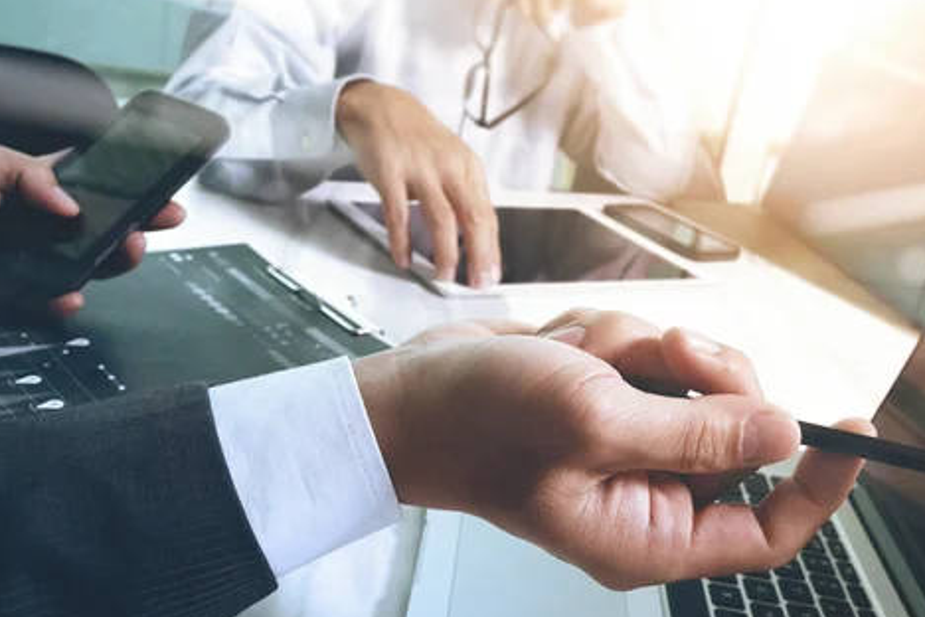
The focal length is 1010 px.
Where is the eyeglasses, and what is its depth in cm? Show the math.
Position in the image: (485, 76)
Edges: (487, 127), (504, 0)
Size in the image = sqrt((504 - 487)^2 + (127 - 0)^2) = 128 px
Physical size ≈ 9.5 cm
Depth = focal length * physical size / size in the image = 1010 * 9.5 / 128 = 75.0 cm
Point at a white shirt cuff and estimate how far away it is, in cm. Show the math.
Position in the image: (305, 461)
Edges: (271, 374), (336, 548)
Size in the image = sqrt((336 - 271)^2 + (548 - 374)^2) = 186 px
Physical size ≈ 6.7 cm
Depth = focal length * physical size / size in the image = 1010 * 6.7 / 186 = 36.4 cm
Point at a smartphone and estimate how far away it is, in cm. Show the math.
Position in the image: (672, 232)
Edges: (607, 206), (738, 256)
Size in the image = sqrt((738 - 607)^2 + (256 - 206)^2) = 140 px
Physical size ≈ 9.4 cm
Depth = focal length * physical size / size in the image = 1010 * 9.4 / 140 = 67.8 cm
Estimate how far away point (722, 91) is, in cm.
72.6
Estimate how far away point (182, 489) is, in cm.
34.2
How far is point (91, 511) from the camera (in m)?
0.336
